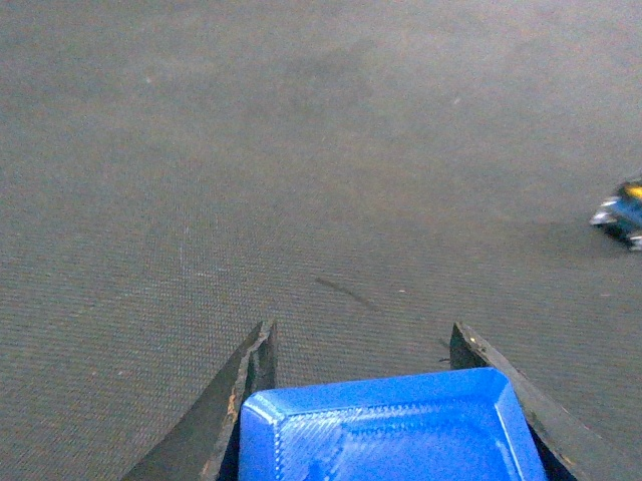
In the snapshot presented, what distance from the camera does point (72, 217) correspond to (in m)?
0.243

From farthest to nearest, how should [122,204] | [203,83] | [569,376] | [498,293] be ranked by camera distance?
1. [203,83]
2. [122,204]
3. [498,293]
4. [569,376]

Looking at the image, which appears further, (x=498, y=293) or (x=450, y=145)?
(x=450, y=145)

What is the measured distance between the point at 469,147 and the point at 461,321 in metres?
0.175

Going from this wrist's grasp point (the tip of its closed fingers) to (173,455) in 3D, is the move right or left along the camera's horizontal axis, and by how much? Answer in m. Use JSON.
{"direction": "left", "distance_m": 0.033}

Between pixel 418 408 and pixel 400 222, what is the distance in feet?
0.654

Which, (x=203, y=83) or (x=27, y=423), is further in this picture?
(x=203, y=83)

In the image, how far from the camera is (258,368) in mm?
90

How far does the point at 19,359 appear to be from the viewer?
17.9 centimetres

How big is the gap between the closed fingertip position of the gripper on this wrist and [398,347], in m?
0.100

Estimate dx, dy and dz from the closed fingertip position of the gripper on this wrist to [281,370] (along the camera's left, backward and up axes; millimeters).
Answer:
(31, -82, -31)

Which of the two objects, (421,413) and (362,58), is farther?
(362,58)

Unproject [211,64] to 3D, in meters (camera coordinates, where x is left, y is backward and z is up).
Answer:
(0.122, -0.414, 0.191)

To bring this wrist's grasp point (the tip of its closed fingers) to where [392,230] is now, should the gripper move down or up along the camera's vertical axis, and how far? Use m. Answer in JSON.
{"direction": "up", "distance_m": 0.035}

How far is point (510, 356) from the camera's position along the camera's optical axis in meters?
0.193

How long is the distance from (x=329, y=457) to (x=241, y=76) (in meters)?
0.404

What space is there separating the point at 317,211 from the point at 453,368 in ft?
0.566

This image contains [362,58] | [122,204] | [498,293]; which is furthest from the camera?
[362,58]

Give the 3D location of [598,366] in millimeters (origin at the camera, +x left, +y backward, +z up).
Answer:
(-127, -192, -55)

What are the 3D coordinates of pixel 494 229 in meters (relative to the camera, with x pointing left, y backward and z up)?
(-0.103, -0.255, 0.013)

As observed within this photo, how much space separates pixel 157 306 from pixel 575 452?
18.6cm

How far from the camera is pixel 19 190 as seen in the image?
25.8 cm

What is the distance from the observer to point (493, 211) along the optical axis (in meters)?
0.268

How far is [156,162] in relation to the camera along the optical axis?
287 mm

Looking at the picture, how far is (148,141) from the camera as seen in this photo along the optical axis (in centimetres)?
30.6

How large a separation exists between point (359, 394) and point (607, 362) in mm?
183

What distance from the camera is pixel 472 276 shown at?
22.8 cm
